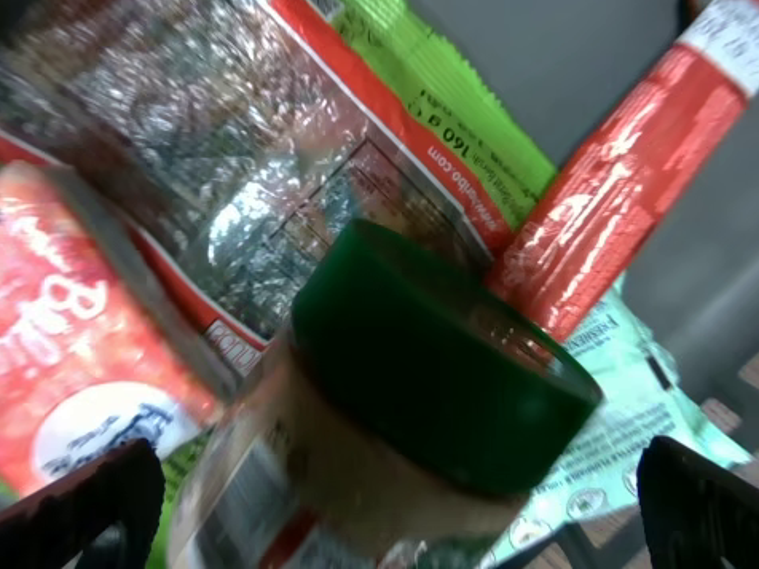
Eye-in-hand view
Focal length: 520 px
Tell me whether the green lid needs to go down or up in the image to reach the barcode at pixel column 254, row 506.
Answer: down
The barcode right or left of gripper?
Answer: left
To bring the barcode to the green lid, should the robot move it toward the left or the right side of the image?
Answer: right
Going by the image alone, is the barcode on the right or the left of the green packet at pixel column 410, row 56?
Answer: left
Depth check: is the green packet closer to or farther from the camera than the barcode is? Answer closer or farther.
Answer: farther
